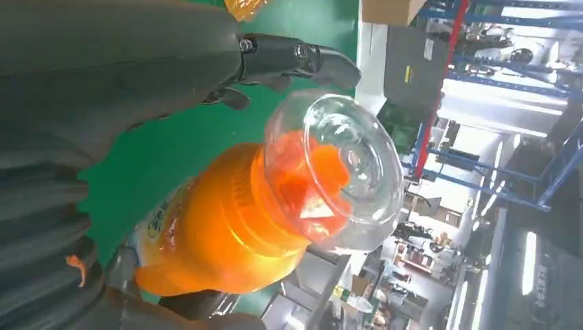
Report the depth value at the point at 95,173.
about 29.6 cm
Given 20 cm, is the point at 170,120 nearer the camera than that? Return a boolean.
false
Tell me the distance between the camera and the point at 214,152.
about 44.2 cm
